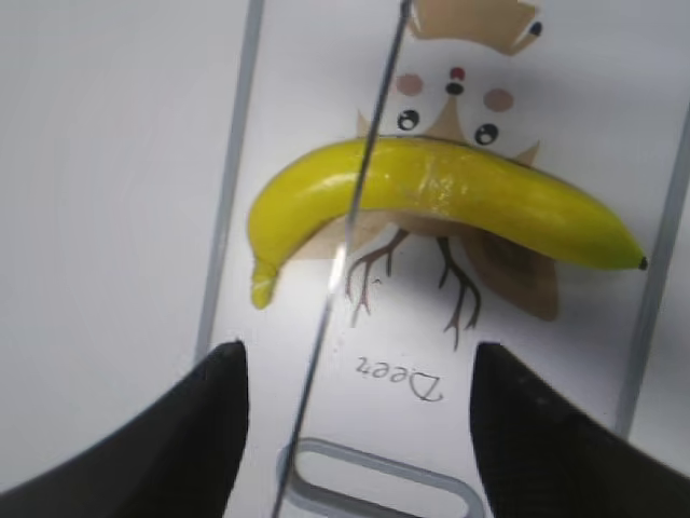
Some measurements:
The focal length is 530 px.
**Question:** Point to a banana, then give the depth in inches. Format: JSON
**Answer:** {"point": [431, 200], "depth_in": 9.2}

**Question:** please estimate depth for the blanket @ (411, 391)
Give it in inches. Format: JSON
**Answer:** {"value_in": null}

